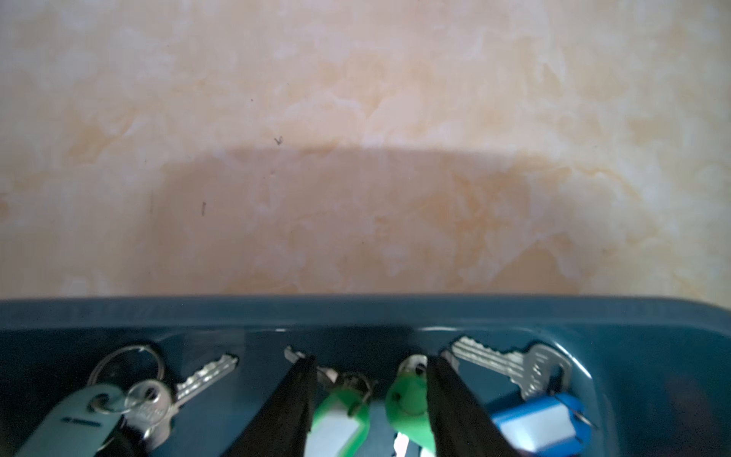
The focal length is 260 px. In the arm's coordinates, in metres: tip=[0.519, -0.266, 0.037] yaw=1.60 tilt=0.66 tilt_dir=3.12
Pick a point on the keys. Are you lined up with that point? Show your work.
Keys: pixel (493, 357)
Spot straight below the gripper: (367, 356)
Offset right in the image: about 0.057 m
Offset up in the image: about -0.002 m
Image right, in the arm's axes = (cos(yaw), sin(yaw)) = (cos(1.60), sin(1.60)) = (-0.029, 1.000)
Image up, in the arm's axes = (-sin(yaw), cos(yaw)) = (-1.000, -0.029)
Move = offset right * image right + offset up * image up = 0.057 * (-0.029, 1.000) + (-0.002) * (-1.000, -0.029) = (0.000, 0.057) m
New position = tip + move = (0.519, -0.266) + (0.000, 0.057) = (0.519, -0.209) m
Distance to move = sqrt(0.000^2 + 0.057^2) = 0.057 m
Lined up (within 0.02 m)? 0.057 >= 0.02, so no
